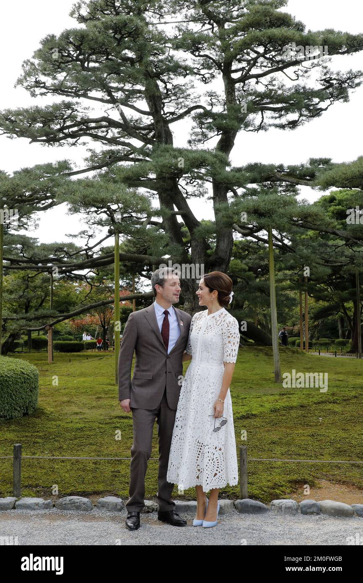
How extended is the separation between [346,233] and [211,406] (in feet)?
37.2

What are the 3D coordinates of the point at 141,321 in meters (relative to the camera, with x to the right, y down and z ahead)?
(-0.29, 0.22, 3.80)

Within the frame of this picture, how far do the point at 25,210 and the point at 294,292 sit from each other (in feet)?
73.5

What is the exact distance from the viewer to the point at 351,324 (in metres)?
26.6

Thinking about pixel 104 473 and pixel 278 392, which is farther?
pixel 278 392

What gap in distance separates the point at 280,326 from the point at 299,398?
31511mm

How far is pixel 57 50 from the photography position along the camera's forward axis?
12.3m

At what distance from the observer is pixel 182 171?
1166 centimetres

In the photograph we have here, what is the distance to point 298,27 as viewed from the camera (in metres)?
13.3

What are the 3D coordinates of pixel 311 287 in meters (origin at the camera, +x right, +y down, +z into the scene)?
(5.01, -0.17, 20.20)

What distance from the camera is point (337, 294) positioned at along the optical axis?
74.6 feet

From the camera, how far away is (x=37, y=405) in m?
8.68

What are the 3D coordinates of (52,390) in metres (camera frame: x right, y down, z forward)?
(-2.71, 2.07, 11.02)

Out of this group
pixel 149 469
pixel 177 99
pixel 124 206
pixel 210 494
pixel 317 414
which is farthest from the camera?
pixel 177 99

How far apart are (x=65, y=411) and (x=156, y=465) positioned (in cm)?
346

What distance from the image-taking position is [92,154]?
1605 centimetres

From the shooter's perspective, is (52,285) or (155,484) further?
(52,285)

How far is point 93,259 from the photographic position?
14.7 metres

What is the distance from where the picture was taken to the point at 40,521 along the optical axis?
385cm

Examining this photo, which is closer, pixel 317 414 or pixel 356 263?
pixel 317 414

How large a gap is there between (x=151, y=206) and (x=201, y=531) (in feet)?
27.5

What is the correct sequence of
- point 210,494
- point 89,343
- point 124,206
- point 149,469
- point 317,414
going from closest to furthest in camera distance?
point 210,494, point 149,469, point 317,414, point 124,206, point 89,343

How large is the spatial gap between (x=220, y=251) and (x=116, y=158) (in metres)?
4.08
